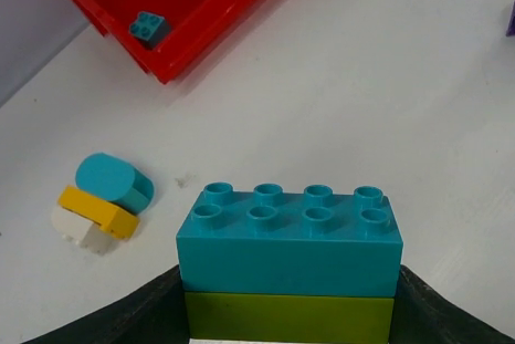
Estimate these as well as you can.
1. A gripper sweeps horizontally across the image from the left edge to the right edge. Which does it pass first, the olive green brick at x=219, y=316 or the yellow brick at x=118, y=222?
The yellow brick.
2. If you swept your eyes up from the bottom edge of the picture, which of the yellow brick at x=118, y=222 or the olive green brick at x=219, y=316 would you come to first?
The olive green brick.
3. From the camera's view, does putting your hand on the left side of the olive green brick at x=219, y=316 and pushing move the olive green brick at x=219, y=316 toward the yellow brick at x=118, y=222?
No.
